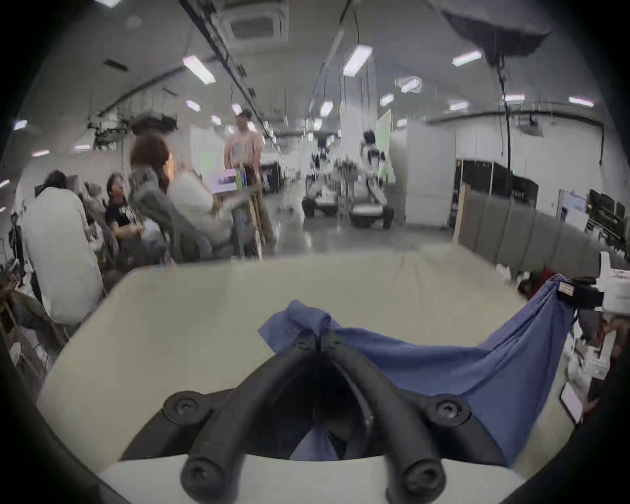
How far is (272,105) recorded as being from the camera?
17.670 ft

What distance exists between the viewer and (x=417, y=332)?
43.4 centimetres

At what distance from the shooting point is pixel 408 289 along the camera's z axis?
2.030 feet

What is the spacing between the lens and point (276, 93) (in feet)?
16.932

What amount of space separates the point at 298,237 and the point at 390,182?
6.679ft

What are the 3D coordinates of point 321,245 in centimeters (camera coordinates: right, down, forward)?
(8.4, -9.4, 250.0)

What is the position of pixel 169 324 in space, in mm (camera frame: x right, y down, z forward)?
(-460, 227, 442)

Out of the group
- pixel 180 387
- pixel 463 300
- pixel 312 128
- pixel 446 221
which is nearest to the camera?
pixel 180 387

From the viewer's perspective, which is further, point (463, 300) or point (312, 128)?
point (312, 128)

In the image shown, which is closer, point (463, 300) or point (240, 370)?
point (240, 370)

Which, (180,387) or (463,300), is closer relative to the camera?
(180,387)

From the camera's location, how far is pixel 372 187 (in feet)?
9.281

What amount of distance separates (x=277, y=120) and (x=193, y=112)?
10.364 ft

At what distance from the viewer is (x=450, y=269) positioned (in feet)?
2.379

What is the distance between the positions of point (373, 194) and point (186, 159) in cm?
560.5

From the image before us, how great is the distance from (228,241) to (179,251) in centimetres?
31.8

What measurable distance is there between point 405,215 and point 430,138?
1.436 metres

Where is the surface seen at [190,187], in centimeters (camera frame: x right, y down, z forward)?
(-56.6, -29.6, 69.0)

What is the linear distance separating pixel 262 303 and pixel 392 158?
3637 mm

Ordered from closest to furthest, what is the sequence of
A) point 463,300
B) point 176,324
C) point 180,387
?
1. point 180,387
2. point 176,324
3. point 463,300

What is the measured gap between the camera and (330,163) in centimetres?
327.6

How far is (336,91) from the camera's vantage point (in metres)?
4.710

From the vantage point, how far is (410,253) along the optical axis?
2.990ft
